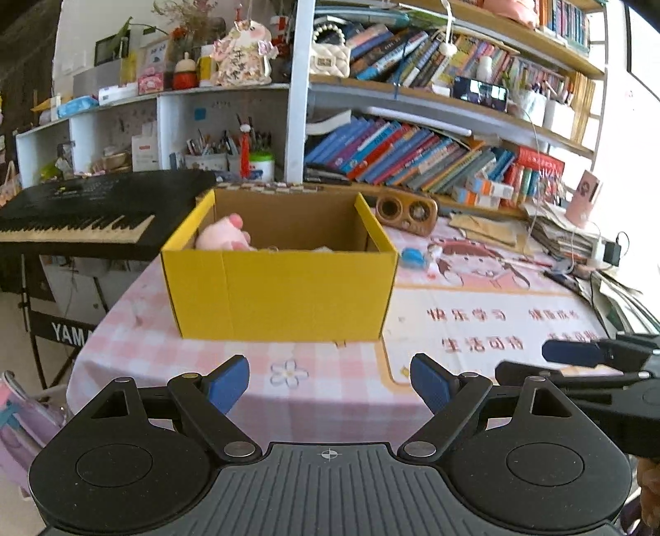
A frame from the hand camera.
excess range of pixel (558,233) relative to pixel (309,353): 302 millimetres.
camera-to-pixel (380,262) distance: 302 millimetres.
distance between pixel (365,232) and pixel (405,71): 580 millimetres.
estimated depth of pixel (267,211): 472 millimetres.
